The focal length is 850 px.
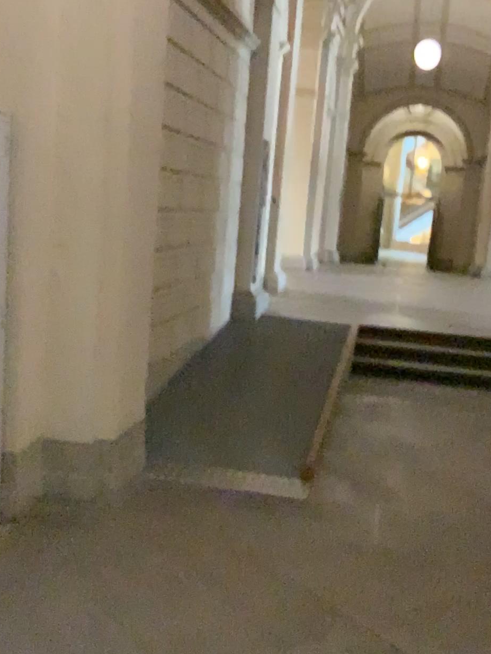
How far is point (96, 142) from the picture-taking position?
4076 mm

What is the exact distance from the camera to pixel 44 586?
11.2 feet

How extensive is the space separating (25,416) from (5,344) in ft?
1.35

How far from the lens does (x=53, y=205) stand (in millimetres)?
3961

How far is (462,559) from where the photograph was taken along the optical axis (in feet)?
13.1

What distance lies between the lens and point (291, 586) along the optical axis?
3572 millimetres

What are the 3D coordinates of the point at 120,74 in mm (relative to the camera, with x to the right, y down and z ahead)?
(-607, -1225, 4133)

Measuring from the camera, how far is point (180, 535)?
13.2 ft

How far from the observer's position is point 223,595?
11.3 ft

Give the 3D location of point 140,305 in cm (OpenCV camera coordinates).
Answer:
(-56, -12, 455)

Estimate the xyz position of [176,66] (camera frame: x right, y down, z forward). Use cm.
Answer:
(-39, -146, 476)

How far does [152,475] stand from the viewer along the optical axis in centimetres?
478

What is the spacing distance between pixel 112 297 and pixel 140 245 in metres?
0.37

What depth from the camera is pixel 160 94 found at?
4476 mm
